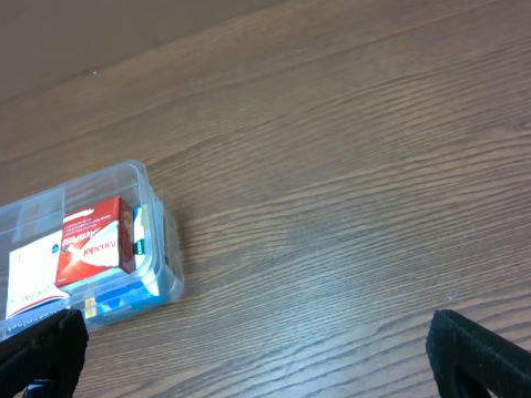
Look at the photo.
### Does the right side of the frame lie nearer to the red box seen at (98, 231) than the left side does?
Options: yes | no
no

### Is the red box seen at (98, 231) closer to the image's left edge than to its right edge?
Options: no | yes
yes

